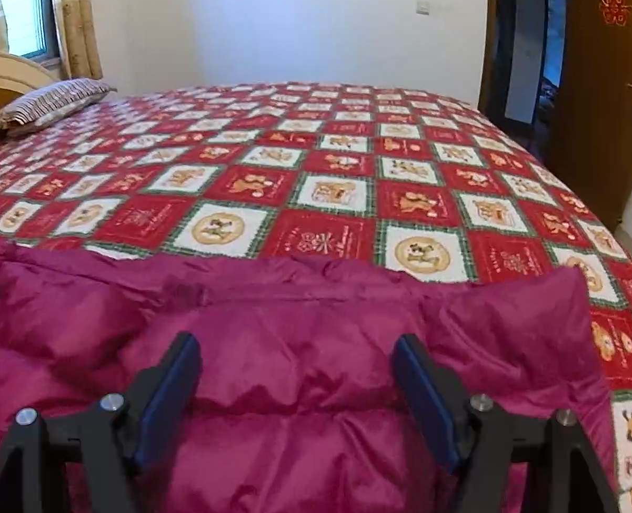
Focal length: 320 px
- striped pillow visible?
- Yes
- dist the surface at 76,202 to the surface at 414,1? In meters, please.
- 2.04 m
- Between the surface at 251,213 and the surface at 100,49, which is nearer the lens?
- The surface at 251,213
